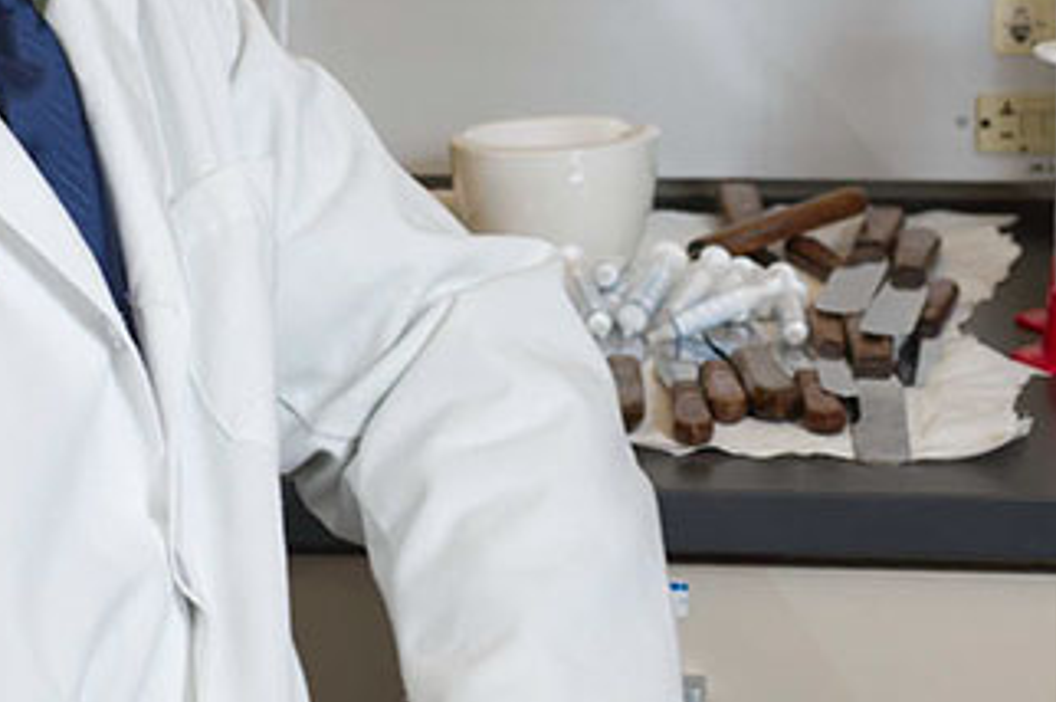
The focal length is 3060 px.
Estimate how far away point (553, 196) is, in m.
1.813
